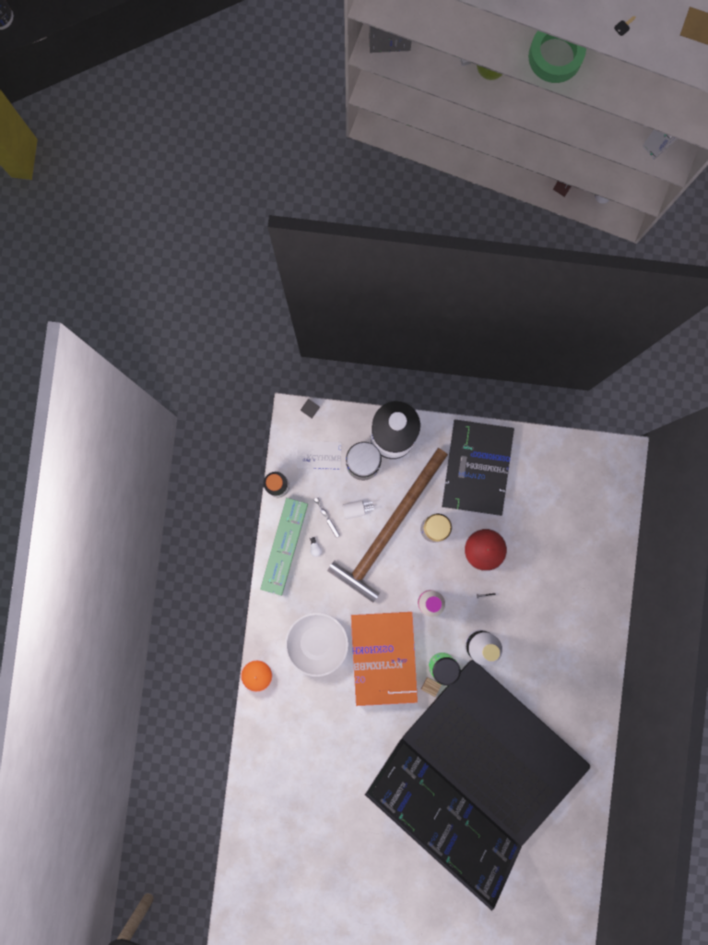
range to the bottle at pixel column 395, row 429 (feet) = 7.8
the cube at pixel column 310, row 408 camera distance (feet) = 8.7
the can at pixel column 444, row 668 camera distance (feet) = 8.3
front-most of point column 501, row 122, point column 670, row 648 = point column 670, row 648
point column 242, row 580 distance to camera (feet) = 11.8
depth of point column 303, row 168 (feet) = 12.0
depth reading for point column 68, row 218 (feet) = 12.0
